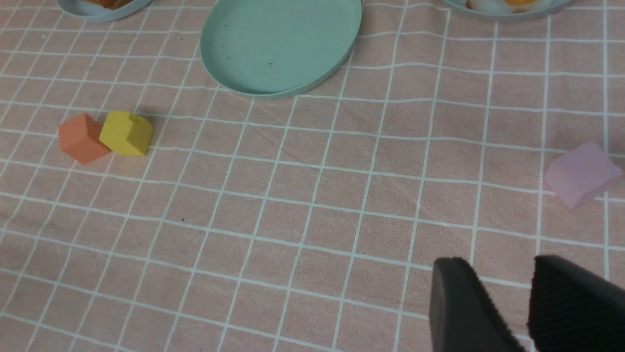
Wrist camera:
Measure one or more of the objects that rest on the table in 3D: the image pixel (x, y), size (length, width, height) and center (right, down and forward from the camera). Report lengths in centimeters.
1. pink block: [583, 174]; [3.9, 3.7, 3.5]; [20.8, 0.4, 34.2] cm
2. yellow block: [125, 133]; [3.8, 3.7, 3.5]; [-19.6, -4.1, 48.4] cm

